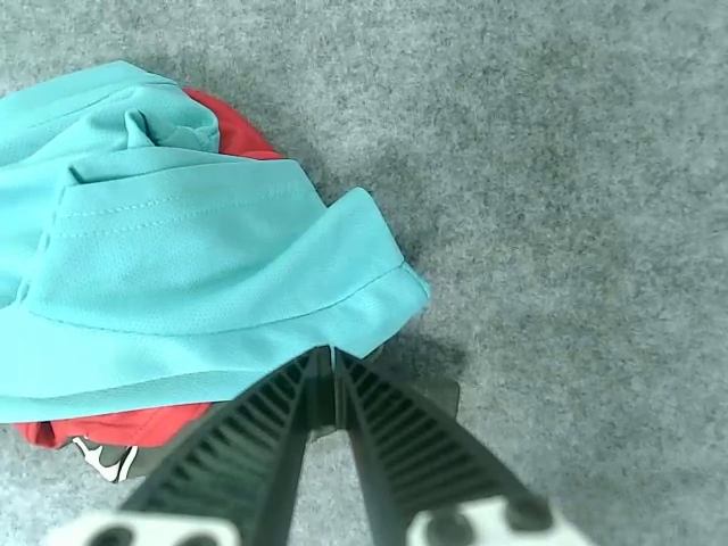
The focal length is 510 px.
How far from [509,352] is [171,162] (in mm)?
180

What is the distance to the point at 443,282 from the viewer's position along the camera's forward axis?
0.259 m

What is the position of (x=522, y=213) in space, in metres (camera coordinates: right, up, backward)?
(0.079, 0.030, -0.253)

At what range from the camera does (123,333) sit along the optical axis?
0.171 m

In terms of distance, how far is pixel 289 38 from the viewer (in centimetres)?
25.3

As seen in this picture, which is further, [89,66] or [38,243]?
[89,66]

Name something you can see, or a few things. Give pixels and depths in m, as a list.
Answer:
- teal shirt (171,262): 0.176 m
- red shirt (233,131): 0.229 m

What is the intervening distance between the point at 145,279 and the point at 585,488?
0.233 m

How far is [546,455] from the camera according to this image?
263mm

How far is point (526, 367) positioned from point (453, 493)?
191 mm

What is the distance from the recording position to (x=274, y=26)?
0.831 ft

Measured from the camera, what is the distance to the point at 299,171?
23.5cm

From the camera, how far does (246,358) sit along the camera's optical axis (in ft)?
0.629

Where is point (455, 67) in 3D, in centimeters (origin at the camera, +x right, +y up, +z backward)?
(4.5, 10.0, -25.0)

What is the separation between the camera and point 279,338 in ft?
0.652

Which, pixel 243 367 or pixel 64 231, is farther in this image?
pixel 243 367

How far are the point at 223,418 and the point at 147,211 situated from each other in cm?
9.5

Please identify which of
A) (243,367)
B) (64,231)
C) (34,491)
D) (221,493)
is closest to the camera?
(221,493)
